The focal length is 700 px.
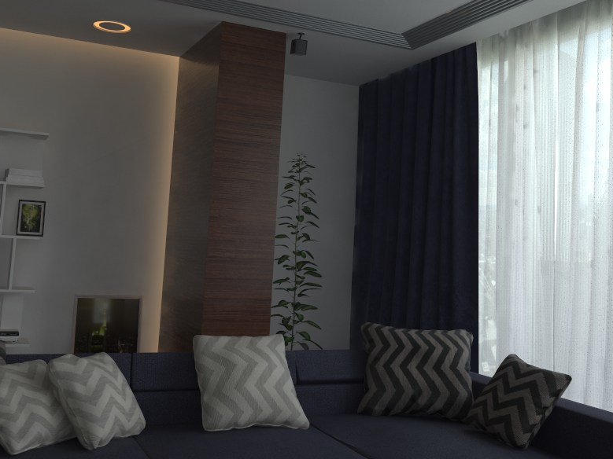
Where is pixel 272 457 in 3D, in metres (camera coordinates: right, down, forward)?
(-0.13, 0.88, 2.78)

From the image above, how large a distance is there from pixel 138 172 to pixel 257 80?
1.38m

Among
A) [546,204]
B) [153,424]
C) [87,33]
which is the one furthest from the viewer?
[87,33]

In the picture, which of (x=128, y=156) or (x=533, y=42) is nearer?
(x=533, y=42)

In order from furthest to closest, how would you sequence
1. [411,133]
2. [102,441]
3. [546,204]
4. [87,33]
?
[411,133] > [87,33] > [546,204] > [102,441]

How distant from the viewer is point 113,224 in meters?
5.23

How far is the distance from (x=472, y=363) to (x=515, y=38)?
2.11 m

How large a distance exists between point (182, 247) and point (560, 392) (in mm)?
2703

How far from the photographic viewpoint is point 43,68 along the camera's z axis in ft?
16.4

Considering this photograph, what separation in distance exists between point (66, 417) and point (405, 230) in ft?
10.1

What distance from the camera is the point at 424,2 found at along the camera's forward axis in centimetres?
388

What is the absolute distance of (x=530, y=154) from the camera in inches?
166

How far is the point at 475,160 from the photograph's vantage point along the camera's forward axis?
4586 mm

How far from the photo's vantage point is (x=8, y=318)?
193 inches

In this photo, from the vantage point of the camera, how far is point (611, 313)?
3.63 meters

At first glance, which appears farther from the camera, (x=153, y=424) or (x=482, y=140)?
(x=482, y=140)

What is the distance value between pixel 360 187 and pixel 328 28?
1.79 meters

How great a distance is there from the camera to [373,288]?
5.62 m

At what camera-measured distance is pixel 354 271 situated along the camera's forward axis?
5921mm

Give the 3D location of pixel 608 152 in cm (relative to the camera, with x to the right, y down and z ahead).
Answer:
(163, -42, 375)

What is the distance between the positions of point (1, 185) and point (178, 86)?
1469 millimetres

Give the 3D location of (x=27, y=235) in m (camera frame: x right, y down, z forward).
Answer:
(-1.97, 0.04, 4.92)

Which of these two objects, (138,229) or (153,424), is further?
(138,229)
